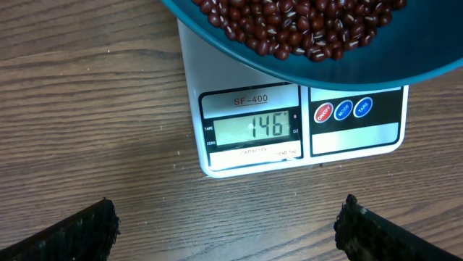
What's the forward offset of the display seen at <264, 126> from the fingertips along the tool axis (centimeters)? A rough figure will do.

8 centimeters along the approach axis.

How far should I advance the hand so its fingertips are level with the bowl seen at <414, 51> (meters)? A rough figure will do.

0.03 meters forward.

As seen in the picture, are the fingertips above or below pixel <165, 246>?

In the picture, the fingertips are above pixel <165, 246>.

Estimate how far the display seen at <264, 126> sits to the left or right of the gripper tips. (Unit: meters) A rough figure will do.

From here, 0.02 meters right.

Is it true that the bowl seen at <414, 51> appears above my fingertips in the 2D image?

Yes.

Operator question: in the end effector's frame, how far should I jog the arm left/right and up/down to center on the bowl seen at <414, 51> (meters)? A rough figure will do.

You'd move 0.08 meters right and 0.06 meters up.

